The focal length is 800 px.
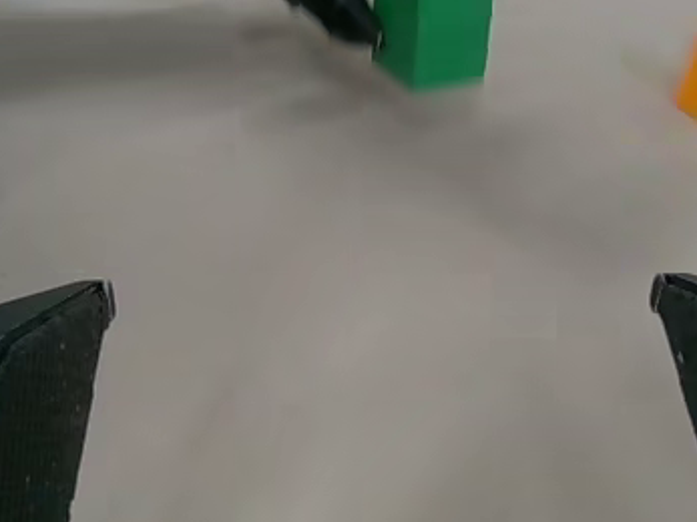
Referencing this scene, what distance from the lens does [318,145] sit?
30.6cm

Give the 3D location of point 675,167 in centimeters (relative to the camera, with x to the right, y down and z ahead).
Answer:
(13.5, -3.9, 32.4)

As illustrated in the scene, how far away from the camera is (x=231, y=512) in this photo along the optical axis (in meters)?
0.174

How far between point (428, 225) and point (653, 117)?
0.155 m

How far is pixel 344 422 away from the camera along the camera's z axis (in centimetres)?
19.7

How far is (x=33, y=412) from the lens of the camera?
0.077 meters

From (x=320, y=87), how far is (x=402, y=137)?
0.171 ft

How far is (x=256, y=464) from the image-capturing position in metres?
0.185

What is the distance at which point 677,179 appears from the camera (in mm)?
314

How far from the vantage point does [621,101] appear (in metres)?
0.371

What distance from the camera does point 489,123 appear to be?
0.336 metres

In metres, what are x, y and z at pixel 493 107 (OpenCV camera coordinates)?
(0.064, -0.068, 0.349)

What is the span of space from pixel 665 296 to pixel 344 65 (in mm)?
287

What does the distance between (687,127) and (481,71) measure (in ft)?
0.319

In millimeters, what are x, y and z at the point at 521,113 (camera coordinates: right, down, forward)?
(76, -65, 347)

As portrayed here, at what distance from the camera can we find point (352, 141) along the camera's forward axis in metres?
0.310

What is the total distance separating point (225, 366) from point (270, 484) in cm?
4.0
